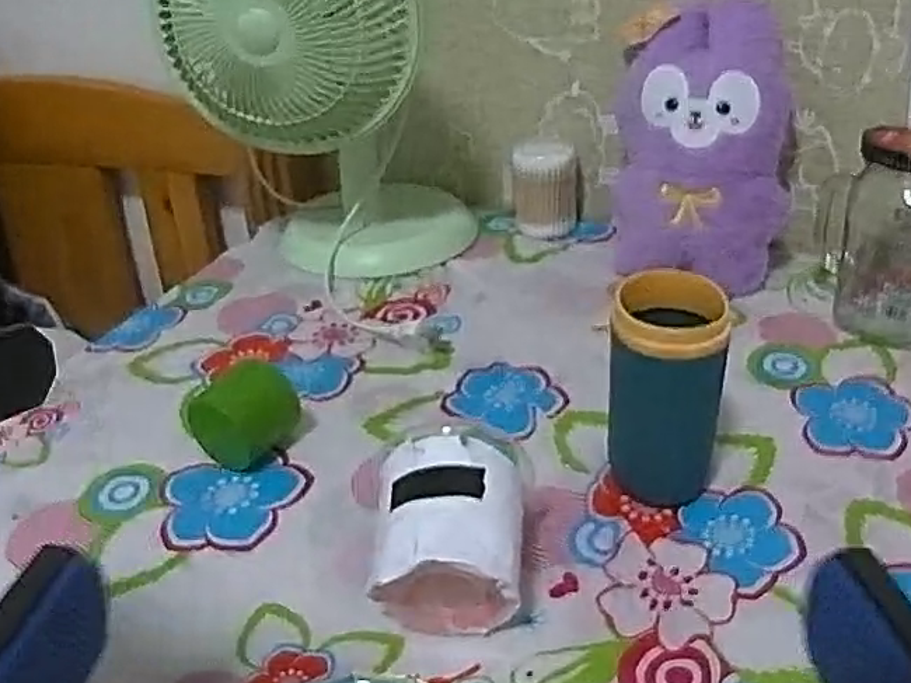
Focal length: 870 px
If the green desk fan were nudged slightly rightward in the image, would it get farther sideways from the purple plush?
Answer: no
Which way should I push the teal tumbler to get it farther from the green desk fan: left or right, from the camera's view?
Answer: right
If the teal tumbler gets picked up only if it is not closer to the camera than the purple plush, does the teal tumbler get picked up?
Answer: no
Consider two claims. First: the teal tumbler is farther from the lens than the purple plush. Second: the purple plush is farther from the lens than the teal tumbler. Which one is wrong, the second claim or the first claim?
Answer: the first claim
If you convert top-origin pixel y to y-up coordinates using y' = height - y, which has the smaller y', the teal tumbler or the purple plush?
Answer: the teal tumbler
